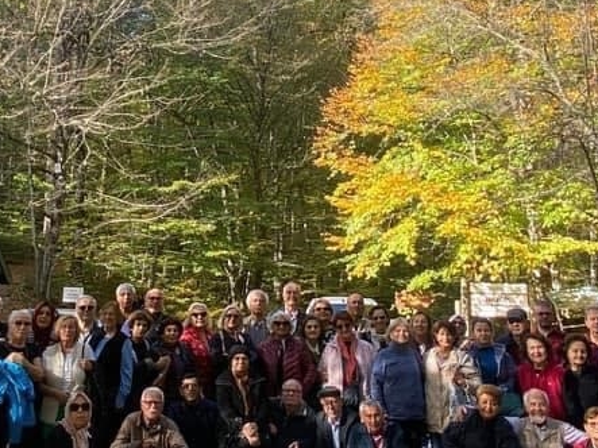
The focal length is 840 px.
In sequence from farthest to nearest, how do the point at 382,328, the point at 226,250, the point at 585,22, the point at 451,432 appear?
the point at 226,250
the point at 585,22
the point at 382,328
the point at 451,432

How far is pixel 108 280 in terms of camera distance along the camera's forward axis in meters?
20.6

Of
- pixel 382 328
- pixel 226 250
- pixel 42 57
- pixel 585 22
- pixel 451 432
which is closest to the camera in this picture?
pixel 451 432

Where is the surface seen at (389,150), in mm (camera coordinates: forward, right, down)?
(16140, 1678, -1409)

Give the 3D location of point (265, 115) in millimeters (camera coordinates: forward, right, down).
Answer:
(22676, -939, -2956)

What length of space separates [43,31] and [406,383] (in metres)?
12.9

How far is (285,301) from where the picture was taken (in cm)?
835

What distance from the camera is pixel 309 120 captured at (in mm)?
22896

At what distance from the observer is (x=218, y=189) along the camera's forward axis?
21165mm

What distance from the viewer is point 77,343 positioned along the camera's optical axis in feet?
20.0

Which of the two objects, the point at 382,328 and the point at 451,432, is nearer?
the point at 451,432

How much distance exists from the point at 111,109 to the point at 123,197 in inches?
102

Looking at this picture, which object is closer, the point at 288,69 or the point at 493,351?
the point at 493,351

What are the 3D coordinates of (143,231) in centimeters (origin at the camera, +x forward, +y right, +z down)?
(1771, -332, 15)

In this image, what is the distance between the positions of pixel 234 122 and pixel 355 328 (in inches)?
615

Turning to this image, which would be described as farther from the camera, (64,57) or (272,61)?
(272,61)

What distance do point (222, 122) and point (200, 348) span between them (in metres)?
15.9

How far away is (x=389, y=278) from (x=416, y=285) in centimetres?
740

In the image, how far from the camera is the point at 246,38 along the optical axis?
21.0 metres

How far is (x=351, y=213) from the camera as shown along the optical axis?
1495cm

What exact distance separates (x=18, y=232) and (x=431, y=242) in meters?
9.56

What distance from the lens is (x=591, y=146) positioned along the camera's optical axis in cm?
1150

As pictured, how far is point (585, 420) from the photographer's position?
22.3ft
